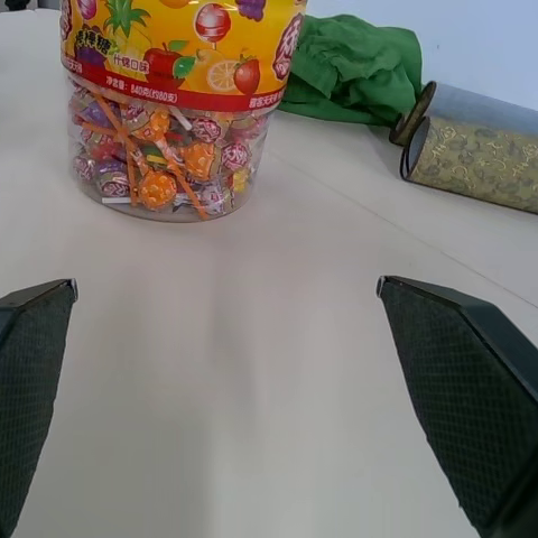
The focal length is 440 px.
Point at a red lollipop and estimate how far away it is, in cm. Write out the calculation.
Location: (212, 25)
Edge pixels: (195, 23), (230, 23)
Size in pixels = 230 − 195 = 35 px
Physical size ≈ 1.8 cm
Distance = focal length × physical size / size in pixels = 440 × 1.8 / 35 = 22.6 cm
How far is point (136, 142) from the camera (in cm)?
27.3
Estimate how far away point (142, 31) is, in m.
0.23
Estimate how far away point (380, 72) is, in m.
0.49
